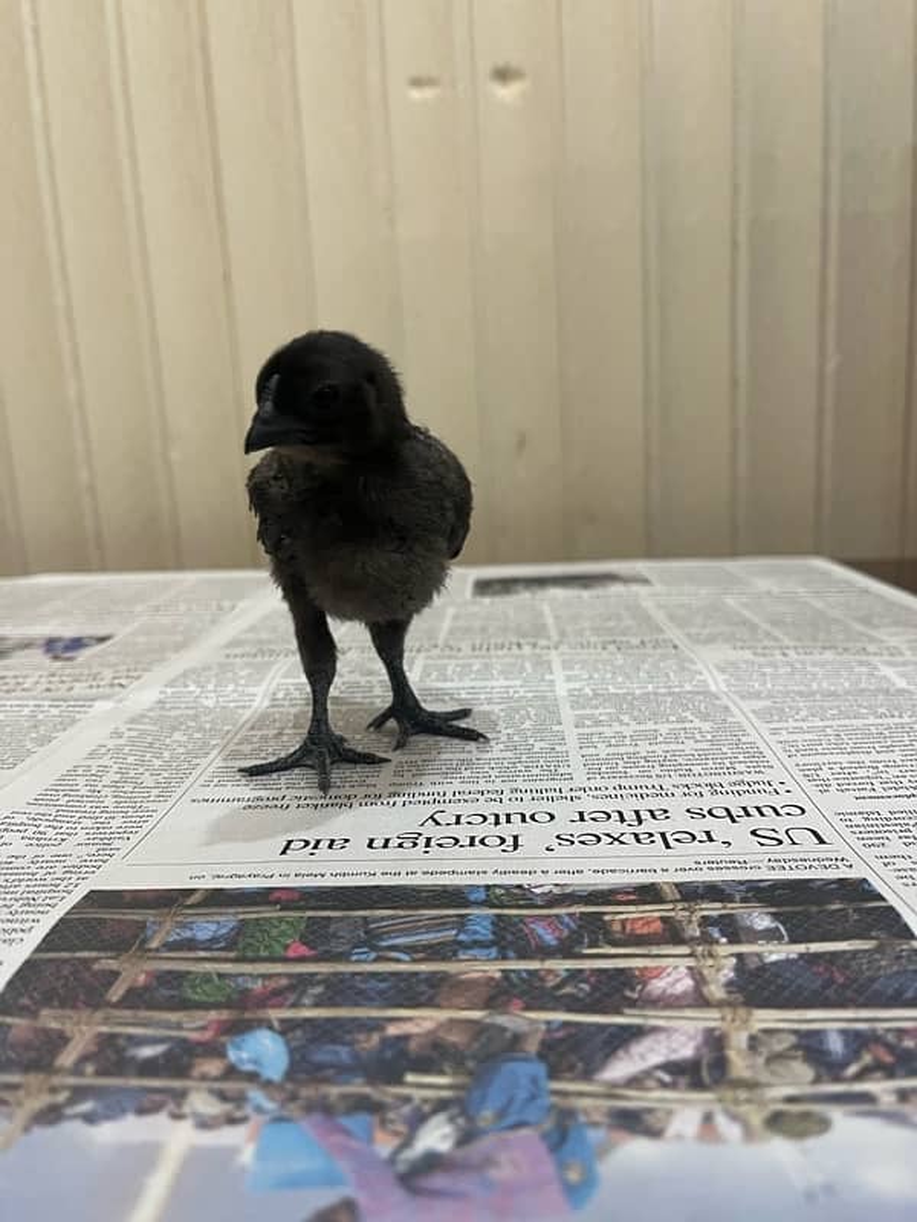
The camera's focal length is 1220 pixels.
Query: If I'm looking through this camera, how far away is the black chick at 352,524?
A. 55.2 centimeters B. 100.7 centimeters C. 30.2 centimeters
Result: C.
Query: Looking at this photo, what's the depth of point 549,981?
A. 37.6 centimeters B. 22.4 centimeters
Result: B.
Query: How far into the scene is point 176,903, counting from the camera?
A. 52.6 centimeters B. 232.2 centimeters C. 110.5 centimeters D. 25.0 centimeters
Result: D.
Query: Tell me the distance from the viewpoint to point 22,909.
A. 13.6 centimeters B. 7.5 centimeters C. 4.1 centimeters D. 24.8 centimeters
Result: D.
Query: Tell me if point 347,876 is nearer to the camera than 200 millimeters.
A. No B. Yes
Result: A.
